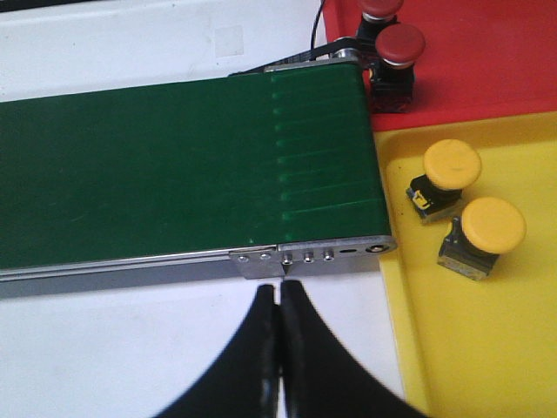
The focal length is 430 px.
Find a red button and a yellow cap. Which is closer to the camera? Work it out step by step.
Red button: pixel (401, 43), depth: about 33.4 cm
Yellow cap: pixel (493, 225), depth: about 27.0 cm
Depths: 27.0 < 33.4
Closer: yellow cap
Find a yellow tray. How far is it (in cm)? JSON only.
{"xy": [476, 341], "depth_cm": 31.3}
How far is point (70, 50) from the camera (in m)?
0.48
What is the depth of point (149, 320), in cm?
34.8
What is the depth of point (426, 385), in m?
0.29
